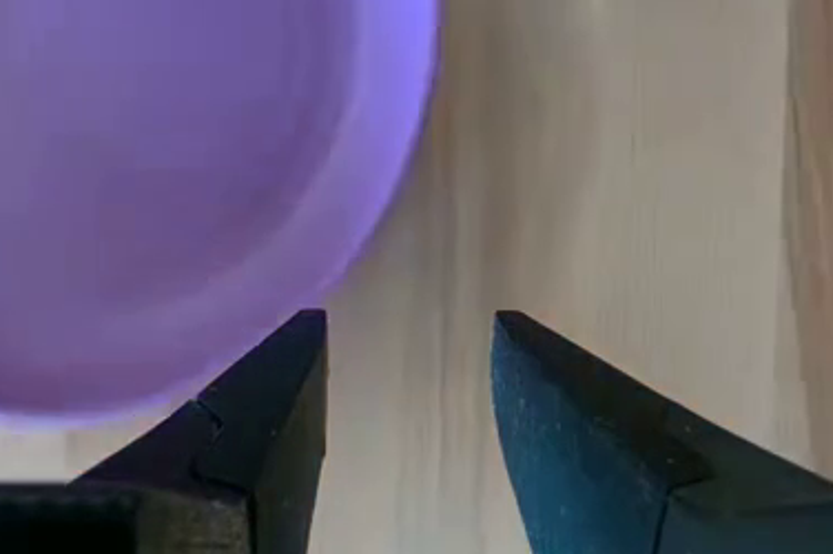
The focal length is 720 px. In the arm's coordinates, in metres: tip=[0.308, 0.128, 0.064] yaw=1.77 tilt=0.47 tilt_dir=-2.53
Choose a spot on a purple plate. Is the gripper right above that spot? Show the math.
Purple plate: at (74, 16)
Going straight down, the gripper lands at: (453, 316)
Error right in the image ≈ -0.103 m
Error up in the image ≈ 0.083 m
Image right, in the arm's axes = (cos(yaw), sin(yaw)) = (cos(1.77), sin(1.77)) = (-0.198, 0.980)
Image up, in the arm's axes = (-sin(yaw), cos(yaw)) = (-0.980, -0.198)
Move = error right × image right + error up × image up = -0.103 × (-0.198, 0.980) + 0.083 × (-0.980, -0.198) = (-0.061, -0.117) m
Goal = tip + move = (0.308, 0.128) + (-0.061, -0.117) = (0.247, 0.011) m
Distance to move = √((-0.061)² + (-0.117)²) = 0.132 m
Lined up (within 0.02 m)? 0.132 ≥ 0.02, so no
